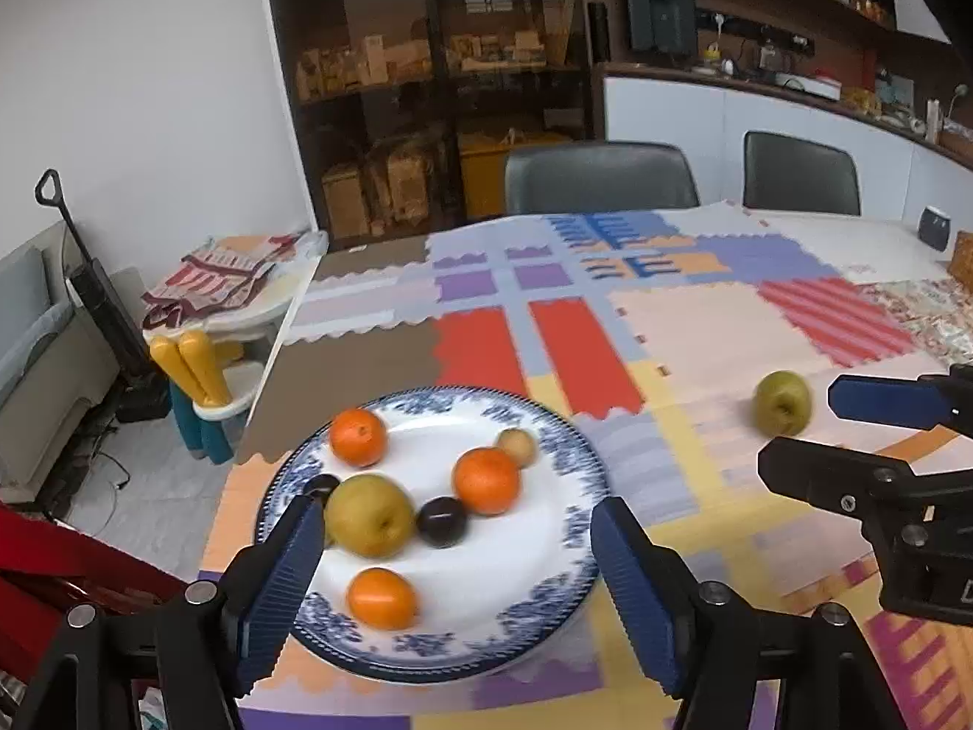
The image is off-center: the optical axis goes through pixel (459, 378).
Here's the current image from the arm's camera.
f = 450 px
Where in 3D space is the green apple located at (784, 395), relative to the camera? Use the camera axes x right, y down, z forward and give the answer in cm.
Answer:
(22.5, 0.6, 25.4)
